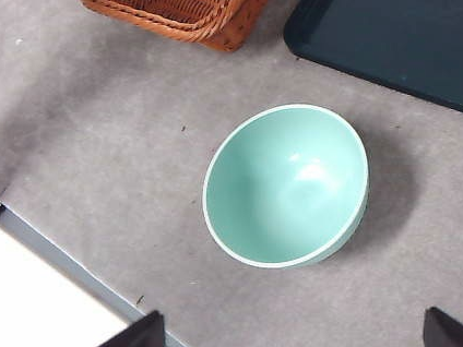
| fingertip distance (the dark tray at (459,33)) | 334 millimetres. |
